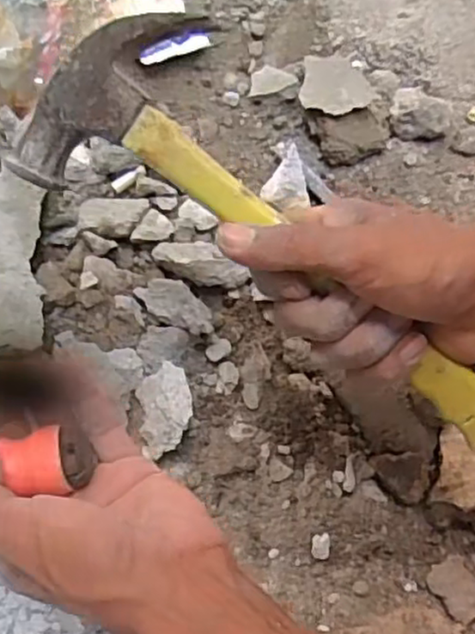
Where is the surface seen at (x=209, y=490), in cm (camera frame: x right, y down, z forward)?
(-1.8, 10.9, 41.3)

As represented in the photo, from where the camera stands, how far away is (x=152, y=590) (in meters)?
0.257

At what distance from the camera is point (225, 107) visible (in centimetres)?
49.0

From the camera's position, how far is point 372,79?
0.489m

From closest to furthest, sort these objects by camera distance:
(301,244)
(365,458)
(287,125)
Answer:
1. (301,244)
2. (365,458)
3. (287,125)

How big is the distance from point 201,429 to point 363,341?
152 millimetres

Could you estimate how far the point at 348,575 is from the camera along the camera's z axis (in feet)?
1.347

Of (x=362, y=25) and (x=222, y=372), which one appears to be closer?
(x=222, y=372)

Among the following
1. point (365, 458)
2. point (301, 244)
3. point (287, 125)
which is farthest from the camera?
point (287, 125)

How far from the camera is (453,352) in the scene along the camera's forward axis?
31.9 cm

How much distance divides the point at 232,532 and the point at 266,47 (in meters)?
0.343

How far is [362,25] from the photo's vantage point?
50.4 cm

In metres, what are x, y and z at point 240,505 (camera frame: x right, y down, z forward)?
(0.002, 0.118, 0.414)

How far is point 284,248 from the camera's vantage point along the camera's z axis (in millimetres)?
299

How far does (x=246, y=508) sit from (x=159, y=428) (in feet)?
0.243

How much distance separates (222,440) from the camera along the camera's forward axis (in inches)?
16.54

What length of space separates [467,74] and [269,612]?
1.316 ft

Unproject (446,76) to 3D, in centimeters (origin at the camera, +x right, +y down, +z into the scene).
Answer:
(15.1, -17.3, 49.1)

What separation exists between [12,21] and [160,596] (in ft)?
1.285

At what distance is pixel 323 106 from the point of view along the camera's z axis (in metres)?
0.462

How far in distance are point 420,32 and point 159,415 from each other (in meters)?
0.336

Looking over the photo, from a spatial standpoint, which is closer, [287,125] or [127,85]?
[127,85]

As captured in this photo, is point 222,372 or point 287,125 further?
point 287,125
